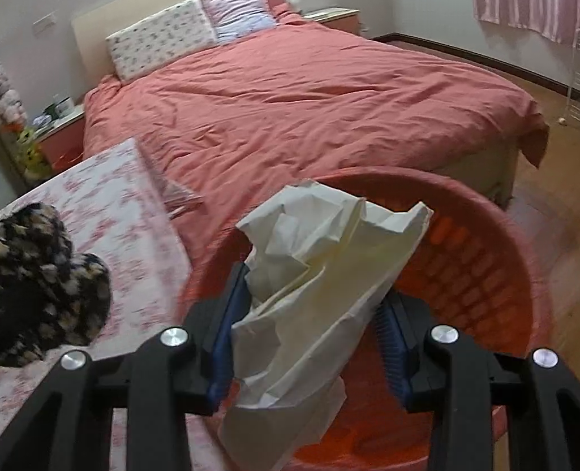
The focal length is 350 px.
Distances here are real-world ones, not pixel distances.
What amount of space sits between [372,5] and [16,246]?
127.05 inches

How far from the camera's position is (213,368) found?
79 millimetres

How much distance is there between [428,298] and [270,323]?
335mm

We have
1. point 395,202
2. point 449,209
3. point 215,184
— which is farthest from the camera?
point 215,184

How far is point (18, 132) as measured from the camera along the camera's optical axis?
1.769 meters

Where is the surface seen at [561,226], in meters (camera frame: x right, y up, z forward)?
(1.017, -0.004, 1.025)

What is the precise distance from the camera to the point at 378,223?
10.2 cm

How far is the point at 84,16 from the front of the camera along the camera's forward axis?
1645 millimetres

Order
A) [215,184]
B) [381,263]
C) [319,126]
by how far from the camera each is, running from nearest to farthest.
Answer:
[381,263] → [215,184] → [319,126]

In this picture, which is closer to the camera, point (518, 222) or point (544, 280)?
point (544, 280)

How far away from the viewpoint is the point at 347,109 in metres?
0.922

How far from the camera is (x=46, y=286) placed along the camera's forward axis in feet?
0.399

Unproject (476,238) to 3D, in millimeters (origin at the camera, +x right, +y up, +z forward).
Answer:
(165, -7, 279)

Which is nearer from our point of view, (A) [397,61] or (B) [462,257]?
(B) [462,257]

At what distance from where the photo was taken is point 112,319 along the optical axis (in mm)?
253

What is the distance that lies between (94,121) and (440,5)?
2.604 metres

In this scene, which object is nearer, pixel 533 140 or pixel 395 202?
pixel 395 202

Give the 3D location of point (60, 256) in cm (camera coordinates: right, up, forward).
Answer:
(-10.2, -1.3, 13.1)

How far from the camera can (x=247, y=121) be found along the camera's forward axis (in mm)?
1051

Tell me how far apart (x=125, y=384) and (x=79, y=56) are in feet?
8.427

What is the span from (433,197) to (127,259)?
11.43 inches

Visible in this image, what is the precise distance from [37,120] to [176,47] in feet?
3.515

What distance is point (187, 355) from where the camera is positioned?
0.080 m
